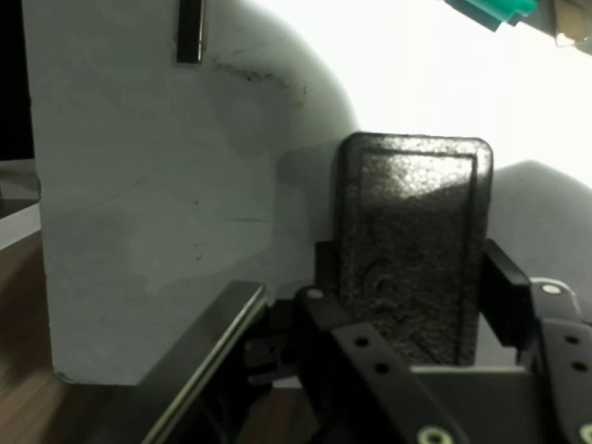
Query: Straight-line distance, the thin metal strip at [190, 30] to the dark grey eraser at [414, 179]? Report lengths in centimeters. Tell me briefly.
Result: Around 10.5 cm, point to point.
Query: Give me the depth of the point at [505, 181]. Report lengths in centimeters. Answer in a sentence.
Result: It's roughly 17.0 cm from the lens.
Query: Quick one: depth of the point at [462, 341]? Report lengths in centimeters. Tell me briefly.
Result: Roughly 14.4 cm.
